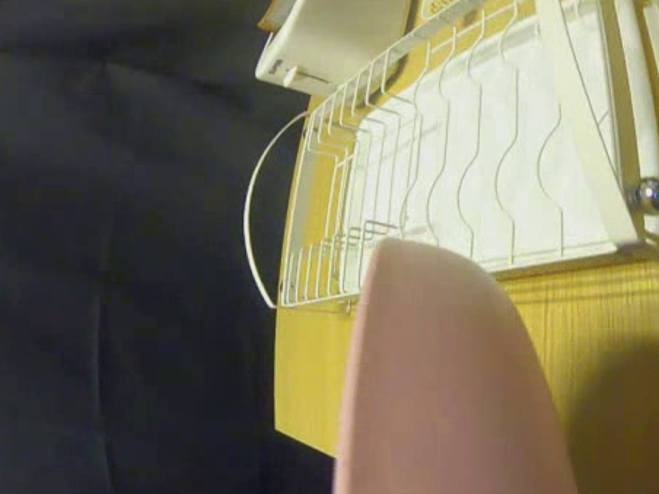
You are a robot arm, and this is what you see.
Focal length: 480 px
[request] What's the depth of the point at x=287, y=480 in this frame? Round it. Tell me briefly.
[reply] In this image, the depth of the point at x=287, y=480 is roughly 103 cm.
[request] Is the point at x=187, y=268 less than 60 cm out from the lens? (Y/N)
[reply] N
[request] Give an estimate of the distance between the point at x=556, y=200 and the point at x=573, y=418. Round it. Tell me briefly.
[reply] The point at x=573, y=418 lies at a distance from the point at x=556, y=200 of about 17 cm.
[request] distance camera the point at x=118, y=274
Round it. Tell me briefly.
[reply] From the viewpoint of this photo, the point at x=118, y=274 is 98 cm away.
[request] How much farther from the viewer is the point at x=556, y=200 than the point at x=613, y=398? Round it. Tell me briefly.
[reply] The point at x=556, y=200 is farther from the camera than the point at x=613, y=398 by 7 cm.
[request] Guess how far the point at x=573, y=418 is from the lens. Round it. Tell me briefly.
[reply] The distance between the lens and the point at x=573, y=418 is 24 cm.
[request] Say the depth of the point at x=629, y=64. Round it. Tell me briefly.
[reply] Measured from the camera, the point at x=629, y=64 is 25 cm away.
